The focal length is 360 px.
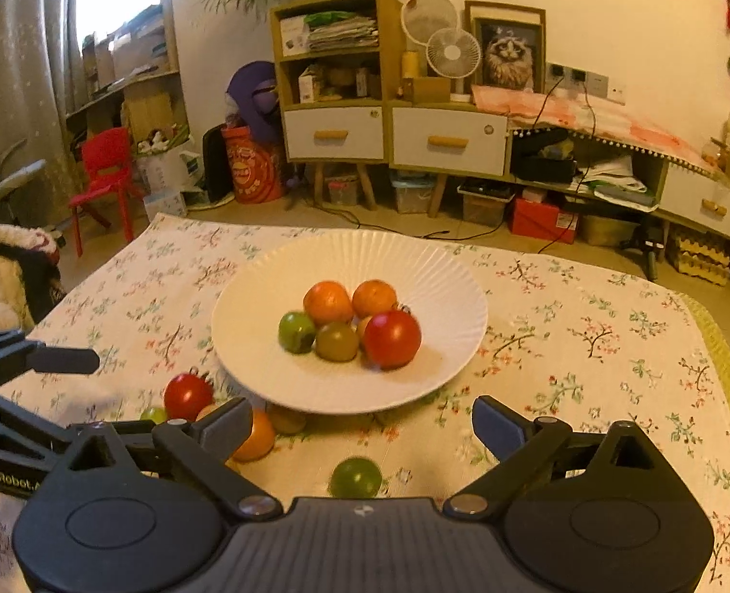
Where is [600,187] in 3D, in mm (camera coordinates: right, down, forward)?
(704, -337, 871)

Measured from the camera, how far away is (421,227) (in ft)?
3.837

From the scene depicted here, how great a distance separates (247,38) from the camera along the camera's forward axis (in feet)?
3.990

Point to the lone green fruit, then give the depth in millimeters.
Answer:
(356, 477), 174 millimeters

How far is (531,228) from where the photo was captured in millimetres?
1079

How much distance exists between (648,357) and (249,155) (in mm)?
1438

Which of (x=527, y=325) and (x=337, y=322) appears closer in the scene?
(x=337, y=322)

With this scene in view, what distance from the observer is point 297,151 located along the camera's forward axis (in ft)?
3.967

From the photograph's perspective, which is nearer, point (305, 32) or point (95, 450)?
point (95, 450)

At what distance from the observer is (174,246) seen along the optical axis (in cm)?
46.0

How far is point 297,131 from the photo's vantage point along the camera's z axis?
1159 millimetres

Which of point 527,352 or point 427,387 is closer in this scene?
point 427,387

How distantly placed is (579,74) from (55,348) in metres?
1.457

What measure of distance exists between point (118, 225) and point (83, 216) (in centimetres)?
53.7

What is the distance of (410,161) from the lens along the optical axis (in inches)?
43.44

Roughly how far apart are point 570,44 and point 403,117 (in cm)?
70.3

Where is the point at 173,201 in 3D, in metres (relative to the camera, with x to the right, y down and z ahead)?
(-0.833, -0.426, 1.369)

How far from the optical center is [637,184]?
2.793 ft
